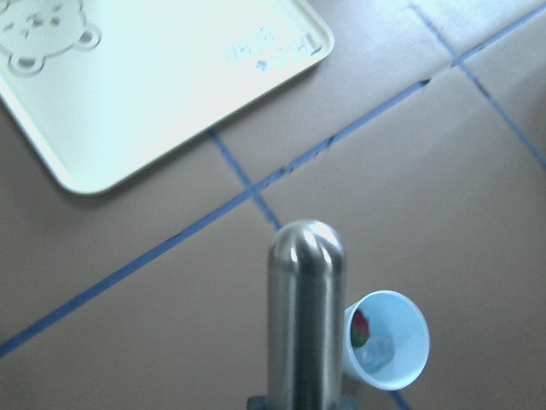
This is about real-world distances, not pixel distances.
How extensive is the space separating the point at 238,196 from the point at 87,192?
0.482 ft

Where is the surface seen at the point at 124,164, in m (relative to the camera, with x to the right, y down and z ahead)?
(-0.149, -0.043, 0.397)

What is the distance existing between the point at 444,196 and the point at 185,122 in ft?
1.05

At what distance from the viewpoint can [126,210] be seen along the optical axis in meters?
0.39

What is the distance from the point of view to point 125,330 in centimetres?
35.4

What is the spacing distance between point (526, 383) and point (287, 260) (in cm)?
46.2

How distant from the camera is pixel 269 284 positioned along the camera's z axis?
120 millimetres

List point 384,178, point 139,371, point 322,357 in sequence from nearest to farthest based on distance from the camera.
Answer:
1. point 322,357
2. point 139,371
3. point 384,178

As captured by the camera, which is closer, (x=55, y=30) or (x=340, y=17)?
(x=55, y=30)

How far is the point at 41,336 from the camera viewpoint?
0.34 m

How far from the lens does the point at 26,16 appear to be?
1.363 feet

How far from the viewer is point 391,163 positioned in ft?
1.59

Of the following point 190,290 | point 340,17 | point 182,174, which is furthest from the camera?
point 340,17

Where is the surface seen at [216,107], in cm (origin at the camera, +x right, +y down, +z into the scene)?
(-6.4, -11.2, 44.3)

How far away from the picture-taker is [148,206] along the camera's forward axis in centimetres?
39.3

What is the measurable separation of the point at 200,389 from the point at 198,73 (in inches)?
13.03

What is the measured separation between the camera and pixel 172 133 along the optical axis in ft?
1.37

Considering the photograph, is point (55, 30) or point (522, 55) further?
point (522, 55)

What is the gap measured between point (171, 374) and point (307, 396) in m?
0.28

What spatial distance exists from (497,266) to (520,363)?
109mm

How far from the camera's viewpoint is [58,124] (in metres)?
0.39

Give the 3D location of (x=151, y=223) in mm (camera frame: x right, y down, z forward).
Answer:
(-119, 16, 389)

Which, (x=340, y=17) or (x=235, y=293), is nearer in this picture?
(x=235, y=293)
